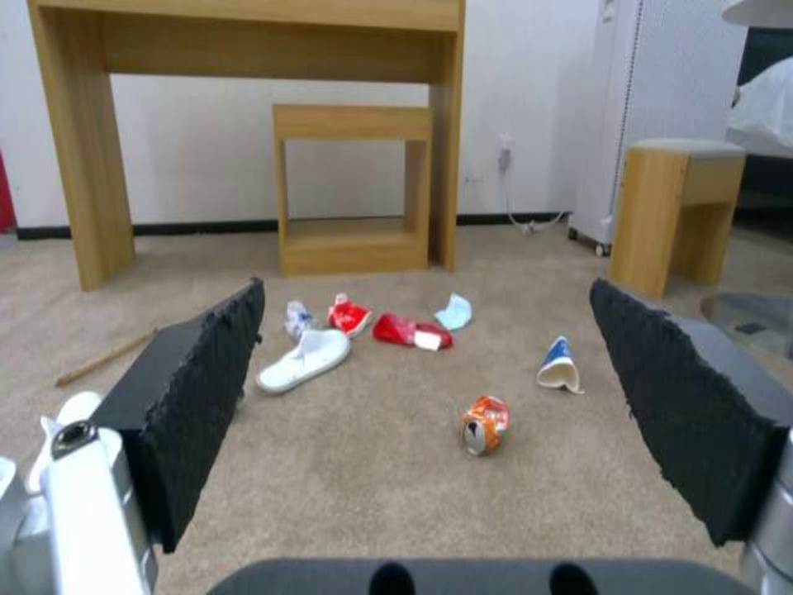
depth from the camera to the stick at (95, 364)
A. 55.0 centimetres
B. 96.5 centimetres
B. 96.5 centimetres
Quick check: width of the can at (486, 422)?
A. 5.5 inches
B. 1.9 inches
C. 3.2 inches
C. 3.2 inches
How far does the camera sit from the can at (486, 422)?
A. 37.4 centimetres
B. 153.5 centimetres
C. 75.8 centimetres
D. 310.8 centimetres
C. 75.8 centimetres
